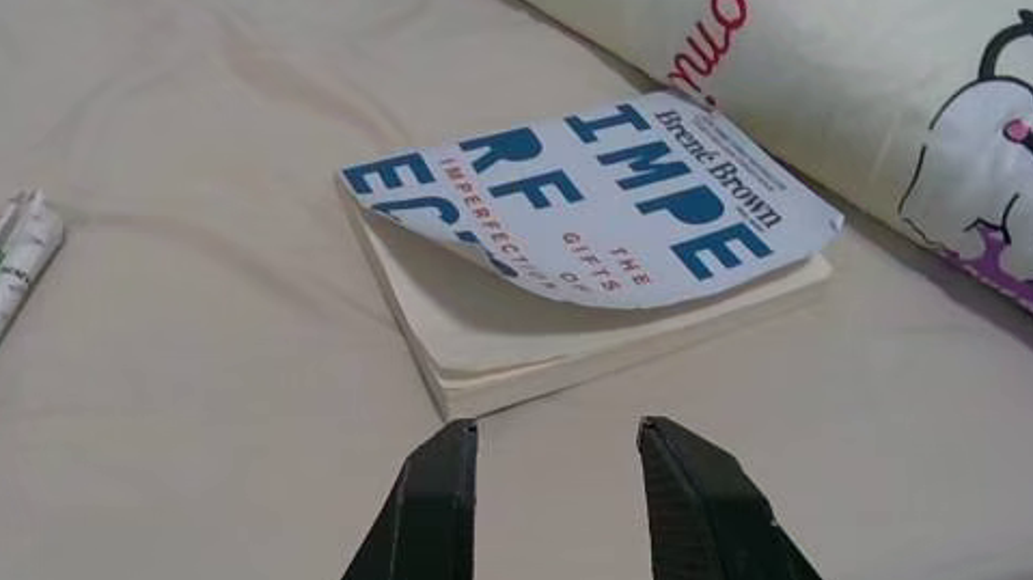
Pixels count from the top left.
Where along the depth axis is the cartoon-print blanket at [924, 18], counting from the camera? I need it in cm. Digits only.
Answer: 39.5
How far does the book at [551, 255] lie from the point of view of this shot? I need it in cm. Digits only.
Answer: 38.3
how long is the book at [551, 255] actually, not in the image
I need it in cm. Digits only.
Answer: 20.2
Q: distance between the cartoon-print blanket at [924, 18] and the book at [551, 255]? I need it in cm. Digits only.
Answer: 20.2
